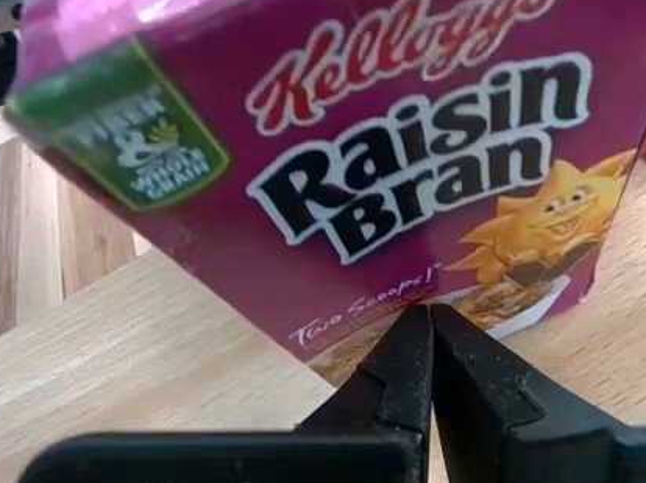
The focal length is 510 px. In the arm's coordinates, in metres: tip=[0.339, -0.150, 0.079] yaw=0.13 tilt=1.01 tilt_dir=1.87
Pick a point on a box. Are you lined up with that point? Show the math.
Box: pixel (376, 142)
Spot straight below the gripper: (434, 323)
Gap right in the picture ≈ 0.002 m
Gap up in the picture ≈ 0.002 m
Picture right, in the arm's axes = (cos(yaw), sin(yaw)) = (cos(0.13), sin(0.13)) = (0.992, 0.130)
Picture up, in the arm's axes = (-sin(yaw), cos(yaw)) = (-0.130, 0.992)
Move = gap right · picture right + gap up · picture up = 0.002 · (0.992, 0.130) + 0.002 · (-0.130, 0.992) = (0.002, 0.002) m
Goal = tip + move = (0.339, -0.150) + (0.002, 0.002) = (0.341, -0.148) m
Distance to move = √(0.002² + 0.002²) = 0.003 m
Lined up (within 0.02 m)? 0.003 < 0.02, so yes
